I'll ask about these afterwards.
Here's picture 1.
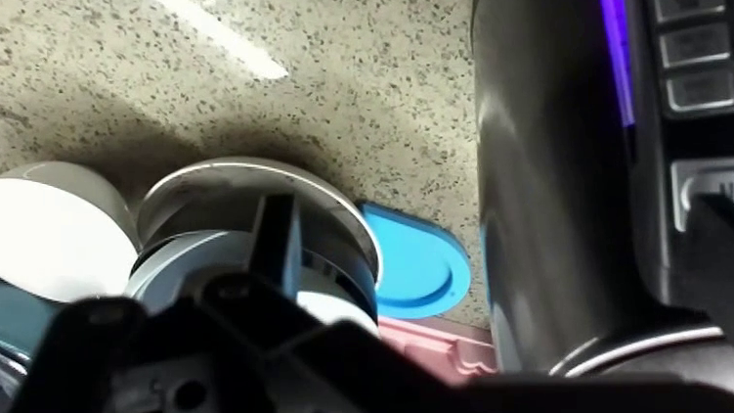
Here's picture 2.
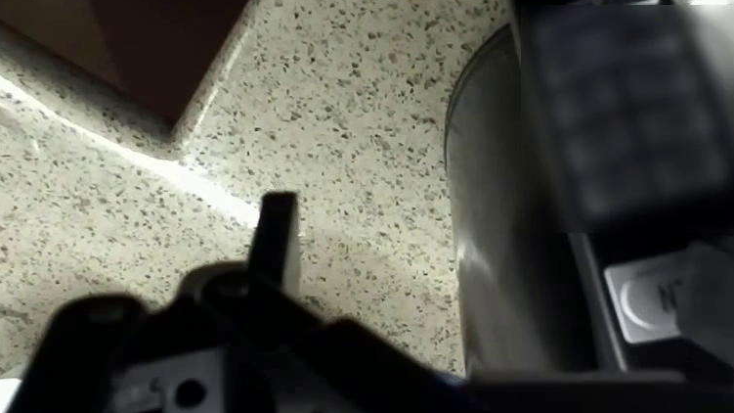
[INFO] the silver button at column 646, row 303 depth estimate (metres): 0.153
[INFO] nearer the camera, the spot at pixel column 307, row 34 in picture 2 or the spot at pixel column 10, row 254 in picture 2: spot at pixel column 307, row 34 in picture 2
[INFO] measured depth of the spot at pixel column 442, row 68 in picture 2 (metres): 0.369
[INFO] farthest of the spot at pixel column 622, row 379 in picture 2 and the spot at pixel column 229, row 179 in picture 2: spot at pixel column 229, row 179 in picture 2
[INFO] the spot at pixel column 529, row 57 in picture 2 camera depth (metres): 0.166
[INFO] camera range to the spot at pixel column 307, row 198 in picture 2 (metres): 0.422
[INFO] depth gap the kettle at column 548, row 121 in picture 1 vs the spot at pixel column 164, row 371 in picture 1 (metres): 0.129
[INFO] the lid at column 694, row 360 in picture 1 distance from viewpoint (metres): 0.184
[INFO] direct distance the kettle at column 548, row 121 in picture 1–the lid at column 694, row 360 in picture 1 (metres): 0.091
